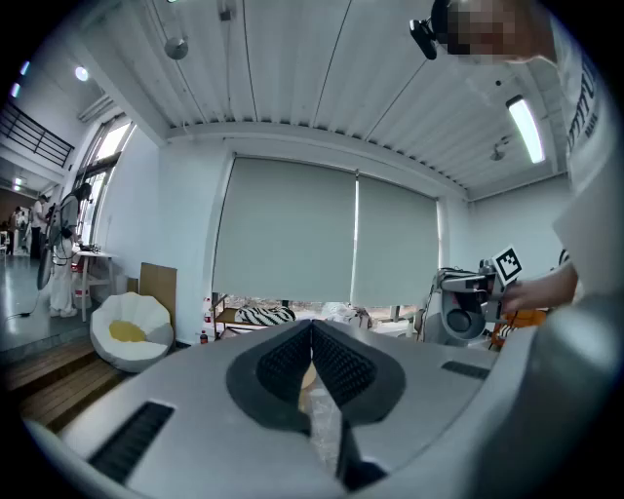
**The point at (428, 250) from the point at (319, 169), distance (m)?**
roughly 2.183 m

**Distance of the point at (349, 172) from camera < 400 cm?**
yes

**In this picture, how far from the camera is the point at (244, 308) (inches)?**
Maybe 48.9 in.

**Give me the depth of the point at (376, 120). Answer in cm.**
The point at (376, 120) sits about 132.5 cm away.

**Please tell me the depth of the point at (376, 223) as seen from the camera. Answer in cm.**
Roughly 193.4 cm from the viewpoint.

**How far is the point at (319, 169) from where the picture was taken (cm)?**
The depth is 185.4 cm.

